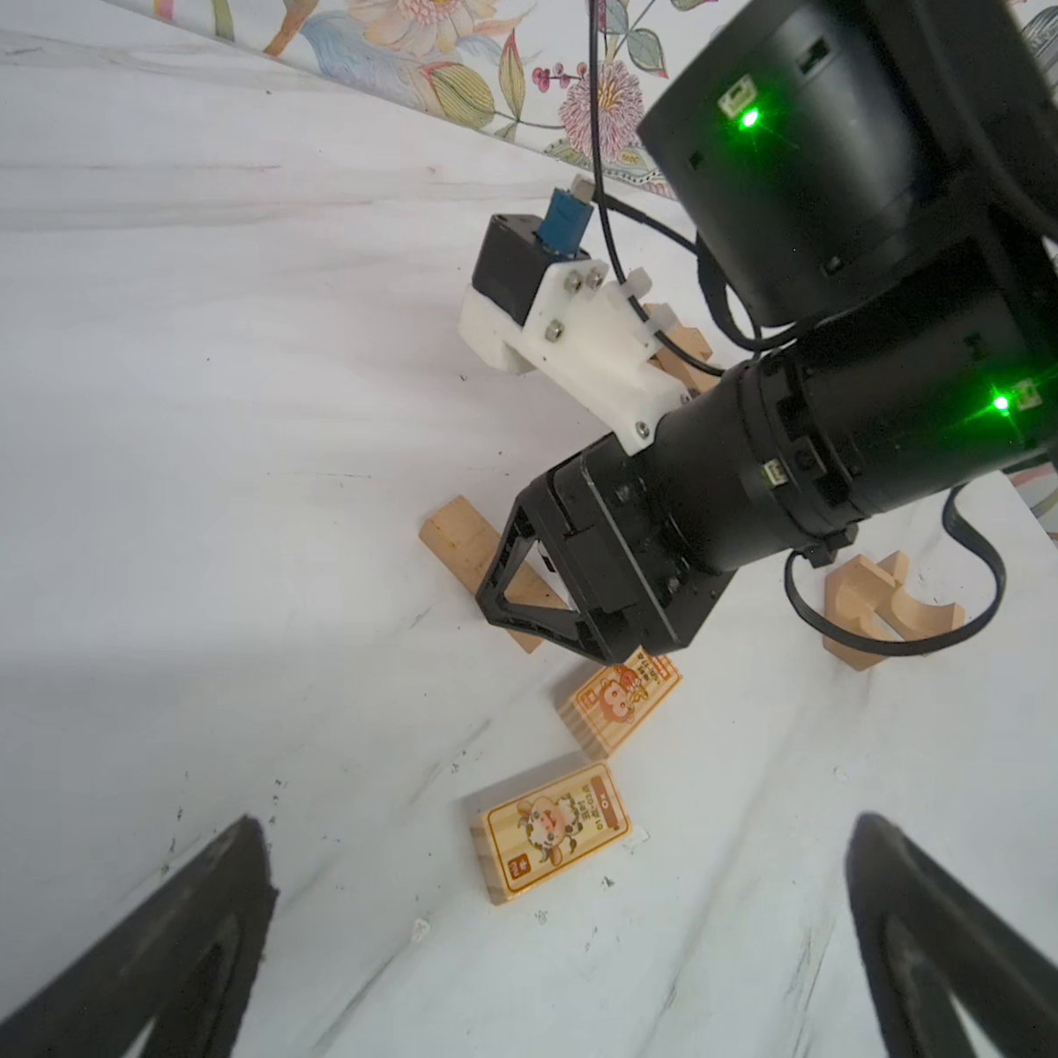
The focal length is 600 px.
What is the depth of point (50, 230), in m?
0.282
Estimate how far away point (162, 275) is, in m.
0.297
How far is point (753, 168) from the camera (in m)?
0.130
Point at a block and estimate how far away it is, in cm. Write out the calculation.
Location: (543, 831)
Edges: (481, 863), (621, 802)
Size in pixels = √((621 − 481)² + (863 − 802)²) = 153 px
True size ≈ 6.0 cm
Depth = focal length × true size ÷ size in pixels = 600 × 6.0 ÷ 153 = 23.5 cm
